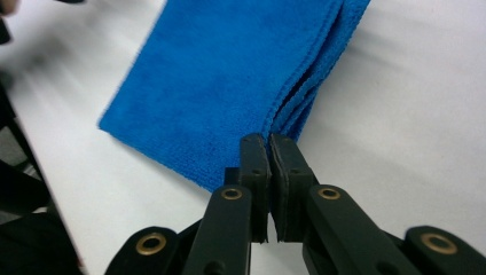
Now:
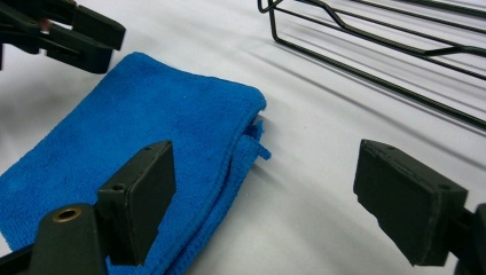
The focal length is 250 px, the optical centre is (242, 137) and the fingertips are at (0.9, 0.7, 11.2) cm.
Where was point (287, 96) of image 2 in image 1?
out of view
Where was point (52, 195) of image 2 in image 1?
[157, 106]
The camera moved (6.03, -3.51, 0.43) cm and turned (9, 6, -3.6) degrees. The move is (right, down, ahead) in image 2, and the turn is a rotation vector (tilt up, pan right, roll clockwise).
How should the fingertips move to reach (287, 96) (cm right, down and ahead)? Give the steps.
Same point in image 1: out of view, so can't triangulate
Estimated depth ≈ 19.1 cm
Right of the camera = (x - centre x) * depth / focal length = (287 - 242) * 19.1 / 250 = 3.4 cm
Down from the camera = (y - centre y) * depth / focal length = (96 - 137) * 19.1 / 250 = -3.1 cm
Offset = (right, down, depth) - fingertips = (3.4, -3.1, 19.1) - (0.9, 0.7, 11.2) = (2.5, -3.8, 7.9) cm
Is that point where the fingertips would close? no
